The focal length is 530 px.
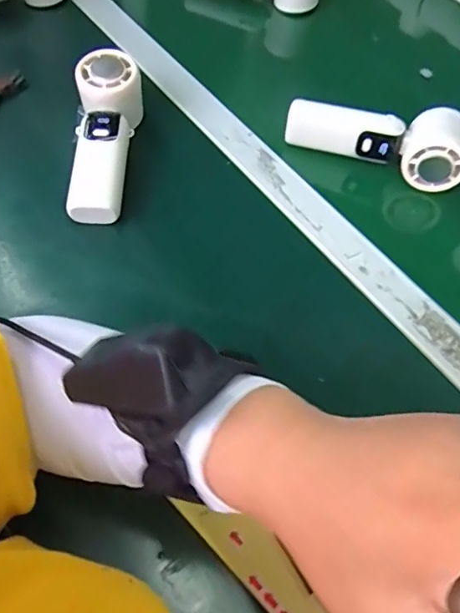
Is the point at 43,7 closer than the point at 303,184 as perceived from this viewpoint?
No

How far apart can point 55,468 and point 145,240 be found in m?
0.225

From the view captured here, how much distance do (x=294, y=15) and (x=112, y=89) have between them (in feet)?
1.064

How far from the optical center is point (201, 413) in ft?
0.723

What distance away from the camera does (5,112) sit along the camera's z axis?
52.1cm

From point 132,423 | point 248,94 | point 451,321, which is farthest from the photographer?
point 248,94

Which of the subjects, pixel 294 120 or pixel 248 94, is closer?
pixel 294 120

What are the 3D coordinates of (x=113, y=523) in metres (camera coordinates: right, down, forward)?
(-0.065, 0.122, 0.298)

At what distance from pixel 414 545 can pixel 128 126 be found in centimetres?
41.7

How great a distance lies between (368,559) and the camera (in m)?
0.158

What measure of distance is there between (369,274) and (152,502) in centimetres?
24.3

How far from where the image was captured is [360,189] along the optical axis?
53.4 centimetres

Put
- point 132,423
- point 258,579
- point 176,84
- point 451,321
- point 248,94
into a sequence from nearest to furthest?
point 132,423 → point 258,579 → point 451,321 → point 176,84 → point 248,94

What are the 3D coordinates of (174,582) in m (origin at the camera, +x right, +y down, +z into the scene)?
(-0.031, 0.156, 0.300)

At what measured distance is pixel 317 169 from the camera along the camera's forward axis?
53.5 centimetres

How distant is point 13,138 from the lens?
50.0 cm

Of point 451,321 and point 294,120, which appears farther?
point 294,120

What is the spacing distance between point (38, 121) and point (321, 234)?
0.983 feet

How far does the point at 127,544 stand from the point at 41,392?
101mm

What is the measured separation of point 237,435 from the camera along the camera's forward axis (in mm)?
209

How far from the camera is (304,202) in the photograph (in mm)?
476

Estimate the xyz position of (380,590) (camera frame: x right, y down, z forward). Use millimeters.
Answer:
(45, 84, 159)

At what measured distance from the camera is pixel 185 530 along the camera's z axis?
30.8cm
